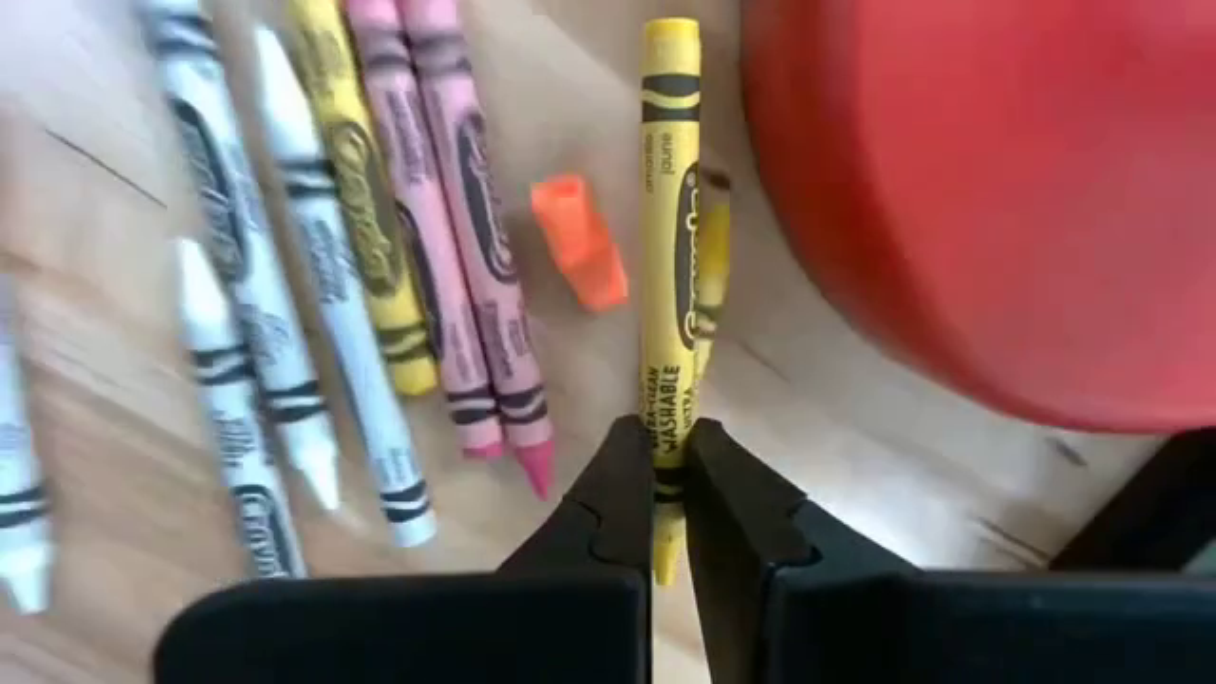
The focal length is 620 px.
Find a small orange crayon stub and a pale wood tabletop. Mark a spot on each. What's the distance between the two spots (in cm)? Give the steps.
Small orange crayon stub: at (578, 240), depth ~ 10.7 cm
Pale wood tabletop: at (114, 114), depth ~ 10.1 cm
Offset in the image plane ~ 7.9 cm
Depth offset = 10.7 - 10.1 = 0.6 cm
Straight-line distance = sqrt(offset in the image plane**2 + depth offset**2) = sqrt(7.9**2 + 0.6**2) = 7.9 cm
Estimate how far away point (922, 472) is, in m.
0.136
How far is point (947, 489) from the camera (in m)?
0.137
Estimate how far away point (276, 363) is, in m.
0.107
